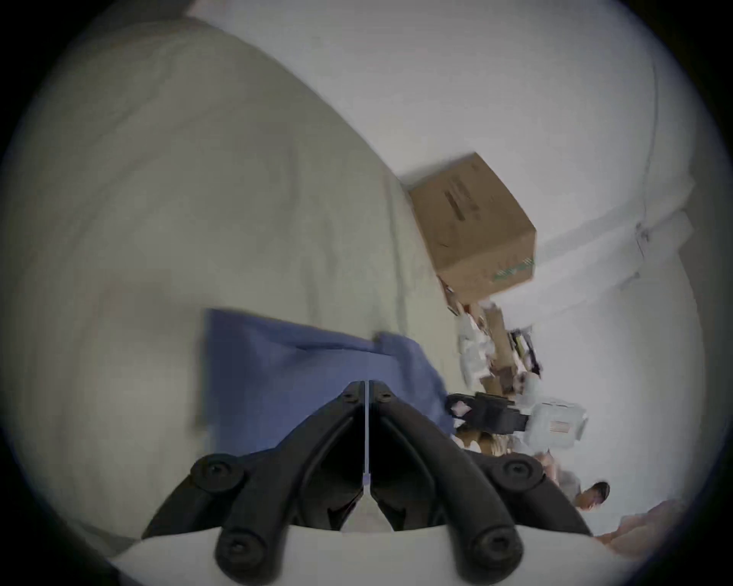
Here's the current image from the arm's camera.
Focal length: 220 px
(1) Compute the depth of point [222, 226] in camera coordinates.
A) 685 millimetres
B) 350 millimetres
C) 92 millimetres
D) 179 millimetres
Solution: D
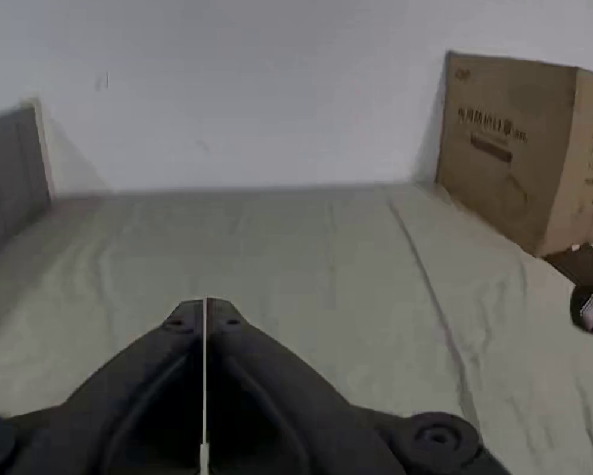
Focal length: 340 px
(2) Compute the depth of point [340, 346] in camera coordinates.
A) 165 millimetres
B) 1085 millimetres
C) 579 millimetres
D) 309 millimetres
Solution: C
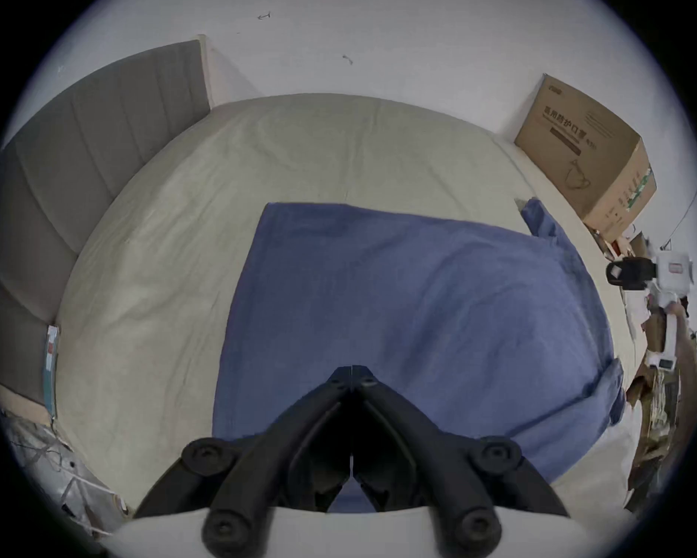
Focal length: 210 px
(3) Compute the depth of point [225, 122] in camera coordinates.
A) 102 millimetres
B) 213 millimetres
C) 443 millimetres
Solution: C
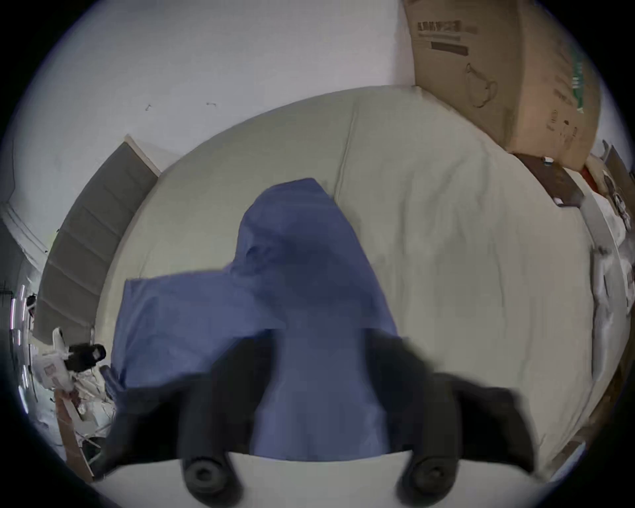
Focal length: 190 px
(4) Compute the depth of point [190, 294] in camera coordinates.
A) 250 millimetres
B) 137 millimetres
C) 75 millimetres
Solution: A
